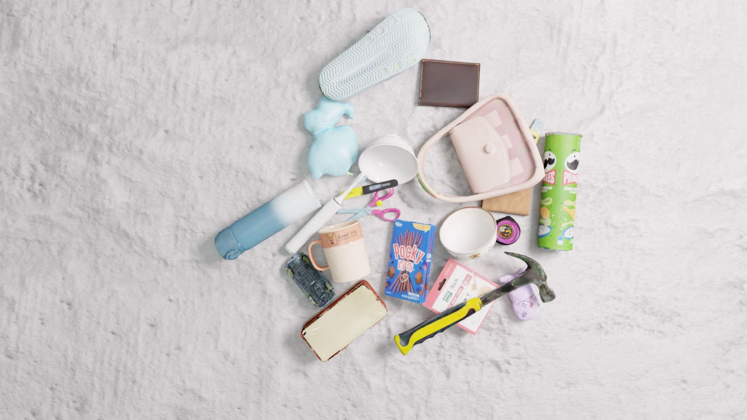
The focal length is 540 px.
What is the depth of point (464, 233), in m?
1.04
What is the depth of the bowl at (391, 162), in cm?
105.9
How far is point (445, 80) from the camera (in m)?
1.08
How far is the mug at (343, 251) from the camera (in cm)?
106.1
